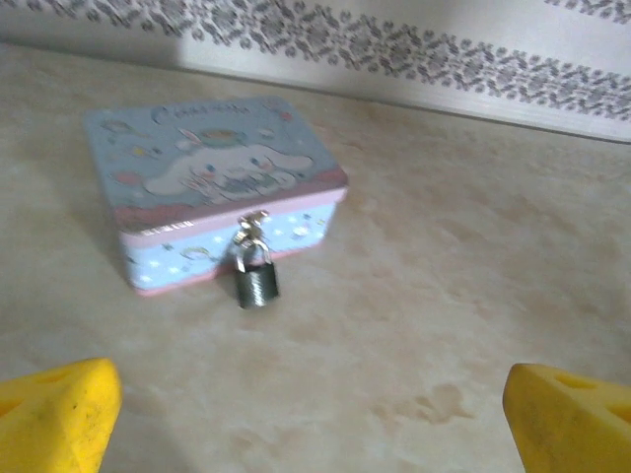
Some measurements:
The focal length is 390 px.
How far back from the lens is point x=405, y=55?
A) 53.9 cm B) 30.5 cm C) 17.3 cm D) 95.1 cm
A
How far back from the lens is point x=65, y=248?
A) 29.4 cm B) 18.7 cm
A
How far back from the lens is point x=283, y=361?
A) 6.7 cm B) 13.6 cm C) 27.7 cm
C
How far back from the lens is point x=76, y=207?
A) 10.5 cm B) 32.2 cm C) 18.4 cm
B
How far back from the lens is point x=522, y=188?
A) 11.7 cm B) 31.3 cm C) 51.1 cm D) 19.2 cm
C
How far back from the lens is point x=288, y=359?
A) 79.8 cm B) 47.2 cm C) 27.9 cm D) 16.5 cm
C
